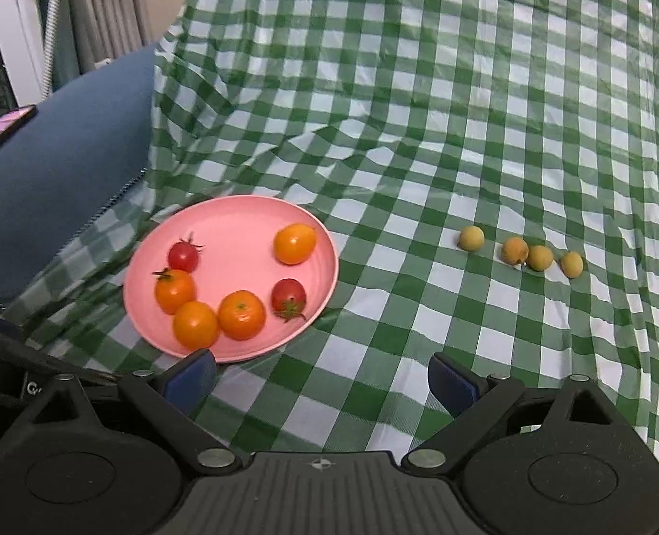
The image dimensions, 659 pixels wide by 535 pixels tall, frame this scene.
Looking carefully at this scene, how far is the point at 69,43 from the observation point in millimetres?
556

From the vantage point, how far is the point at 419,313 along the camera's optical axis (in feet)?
0.990

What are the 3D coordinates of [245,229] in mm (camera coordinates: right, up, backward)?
(-88, 40, -365)

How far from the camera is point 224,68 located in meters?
0.489

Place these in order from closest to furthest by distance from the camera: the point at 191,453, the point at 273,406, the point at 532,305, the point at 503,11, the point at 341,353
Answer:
the point at 191,453
the point at 273,406
the point at 341,353
the point at 532,305
the point at 503,11

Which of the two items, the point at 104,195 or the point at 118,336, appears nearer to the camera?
the point at 118,336

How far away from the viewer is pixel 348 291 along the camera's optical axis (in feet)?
1.057

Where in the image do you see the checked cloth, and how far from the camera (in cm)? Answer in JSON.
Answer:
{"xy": [469, 94], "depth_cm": 47.3}

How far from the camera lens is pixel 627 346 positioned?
25.1 centimetres

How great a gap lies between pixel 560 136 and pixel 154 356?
1.913 ft

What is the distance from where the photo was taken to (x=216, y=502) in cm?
4.4

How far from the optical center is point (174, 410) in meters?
0.071

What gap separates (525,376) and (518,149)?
34.4 cm

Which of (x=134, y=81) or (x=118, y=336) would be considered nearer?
(x=118, y=336)

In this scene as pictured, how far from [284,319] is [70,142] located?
0.302 metres

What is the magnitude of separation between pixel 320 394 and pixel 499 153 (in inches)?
16.25

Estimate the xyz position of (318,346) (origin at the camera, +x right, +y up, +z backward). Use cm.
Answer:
(-0.9, -6.4, -28.3)

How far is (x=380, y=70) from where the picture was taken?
0.501 metres
